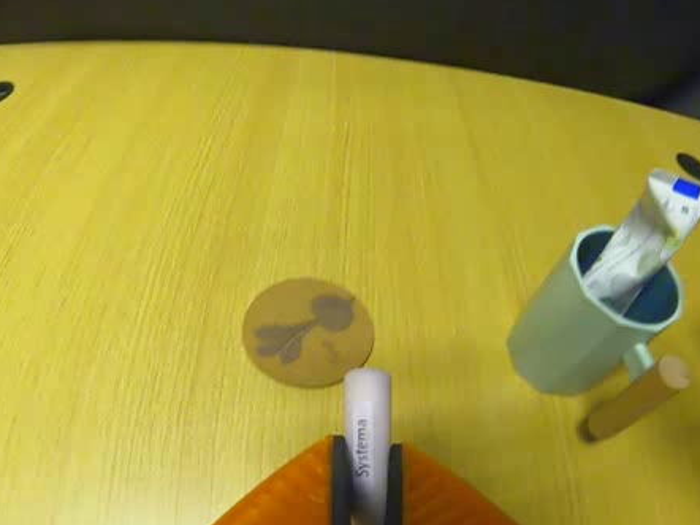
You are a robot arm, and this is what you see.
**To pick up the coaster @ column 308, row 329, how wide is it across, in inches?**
3.3 inches

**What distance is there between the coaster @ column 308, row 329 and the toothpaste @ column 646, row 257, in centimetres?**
21.3 centimetres

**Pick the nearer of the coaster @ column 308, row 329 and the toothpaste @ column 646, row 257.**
The toothpaste

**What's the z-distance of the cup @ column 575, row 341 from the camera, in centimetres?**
27.2 centimetres

